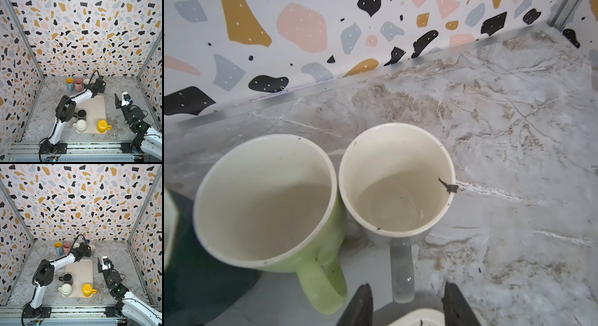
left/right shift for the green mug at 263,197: 11.2 cm to the left
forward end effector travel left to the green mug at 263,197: 8.4 cm
